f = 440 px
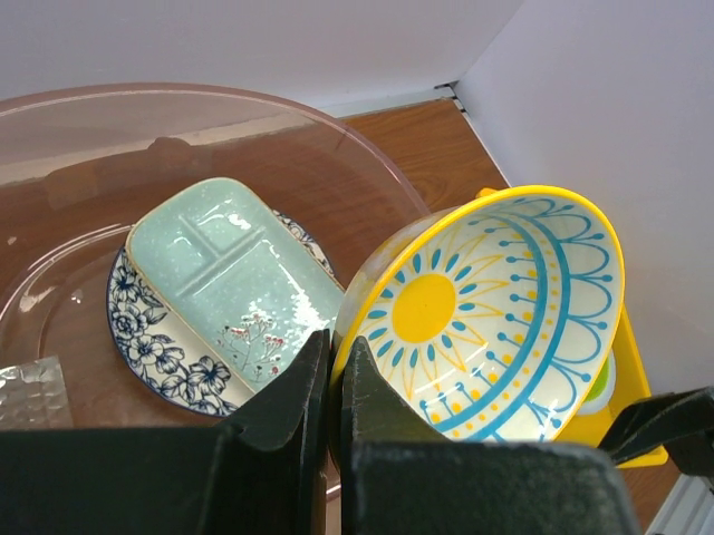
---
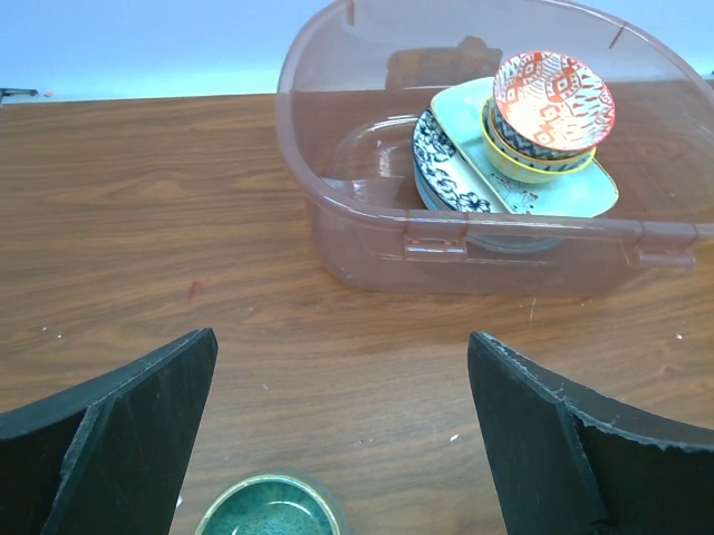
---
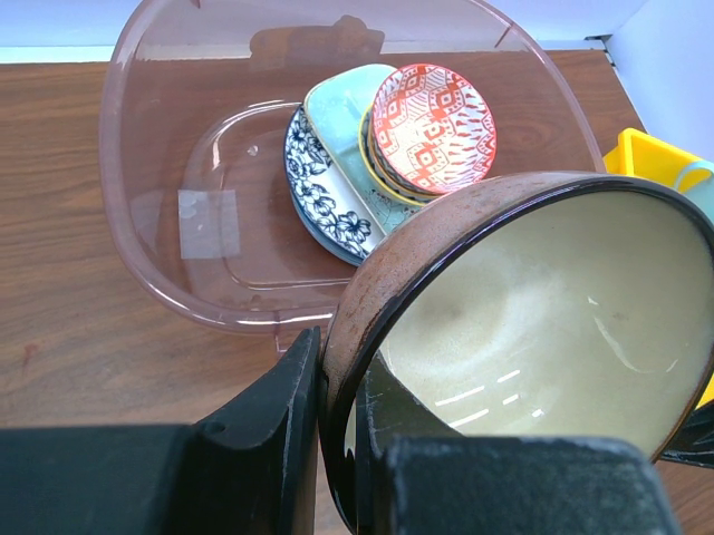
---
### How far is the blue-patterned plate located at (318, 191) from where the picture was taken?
43.2 cm.

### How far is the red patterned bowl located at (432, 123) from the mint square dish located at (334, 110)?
10.3 cm.

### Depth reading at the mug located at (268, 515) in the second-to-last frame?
32.7 cm.

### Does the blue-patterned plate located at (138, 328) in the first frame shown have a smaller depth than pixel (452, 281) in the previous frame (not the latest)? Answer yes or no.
Yes.

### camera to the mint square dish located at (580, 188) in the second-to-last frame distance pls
46.4 cm.

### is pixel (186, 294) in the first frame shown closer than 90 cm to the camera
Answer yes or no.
Yes.

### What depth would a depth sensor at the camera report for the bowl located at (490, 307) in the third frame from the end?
18.8 cm.

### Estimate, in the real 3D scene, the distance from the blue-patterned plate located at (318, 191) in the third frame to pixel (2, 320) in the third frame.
29.3 cm.

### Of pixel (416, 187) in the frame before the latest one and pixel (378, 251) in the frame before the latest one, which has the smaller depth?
Pixel (378, 251) in the frame before the latest one.

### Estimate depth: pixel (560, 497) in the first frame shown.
3.0 cm.

